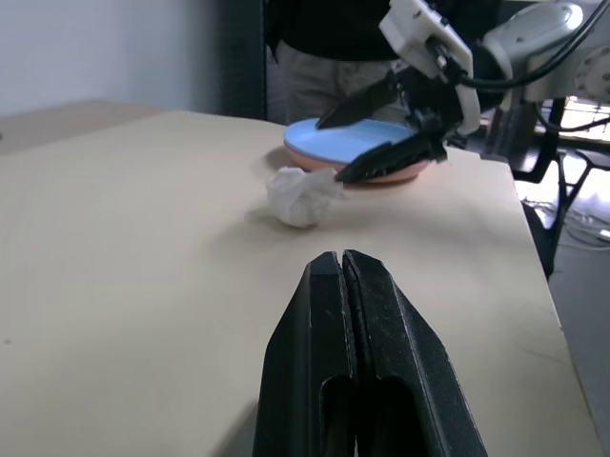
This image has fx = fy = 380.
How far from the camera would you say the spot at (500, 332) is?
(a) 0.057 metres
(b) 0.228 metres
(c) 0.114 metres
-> b
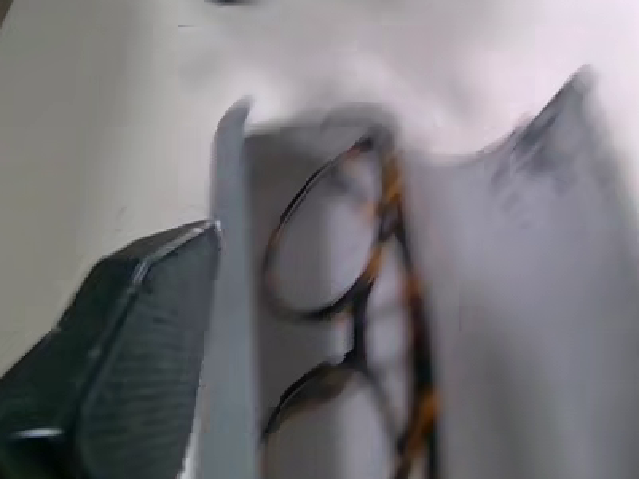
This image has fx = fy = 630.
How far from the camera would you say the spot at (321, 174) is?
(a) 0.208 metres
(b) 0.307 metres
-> a
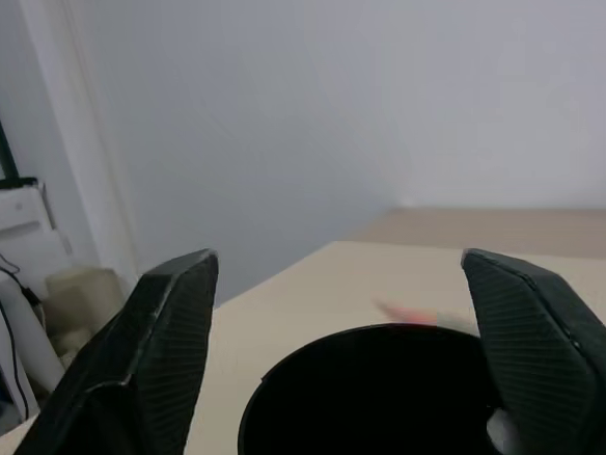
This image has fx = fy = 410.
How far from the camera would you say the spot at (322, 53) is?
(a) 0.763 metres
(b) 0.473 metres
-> a
